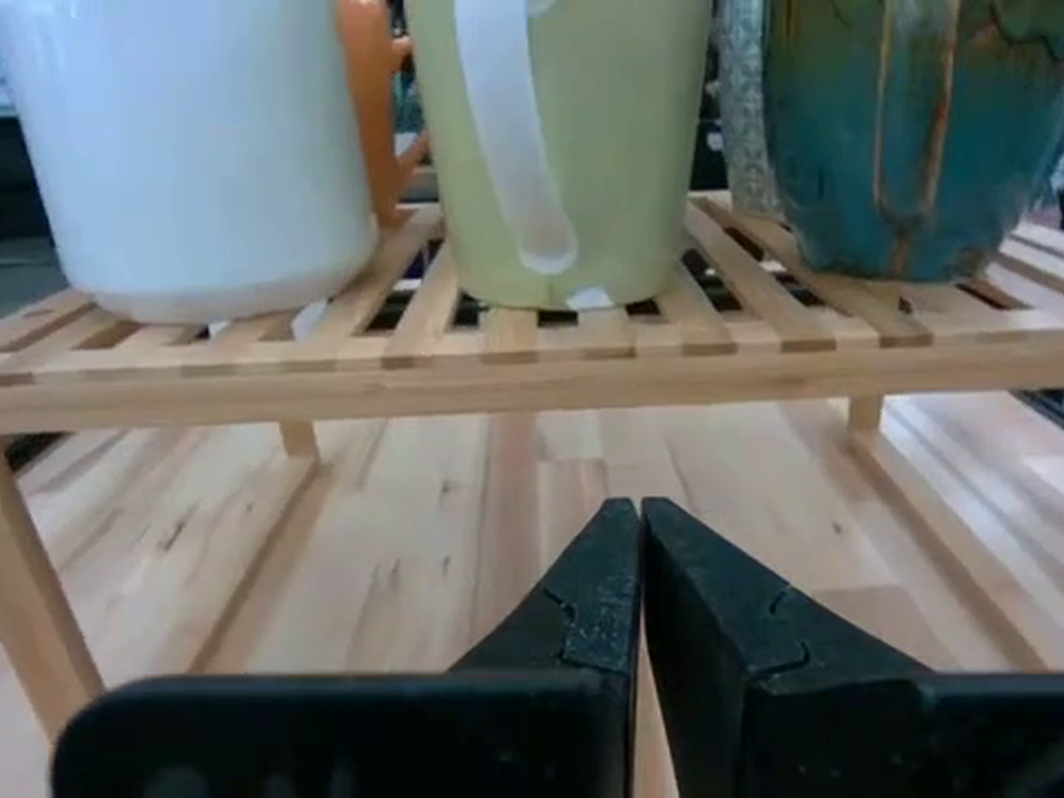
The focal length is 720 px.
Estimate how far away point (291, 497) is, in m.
0.466
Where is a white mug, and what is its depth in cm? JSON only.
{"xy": [189, 142], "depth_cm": 20.1}
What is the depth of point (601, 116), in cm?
19.3
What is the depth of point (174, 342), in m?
0.210
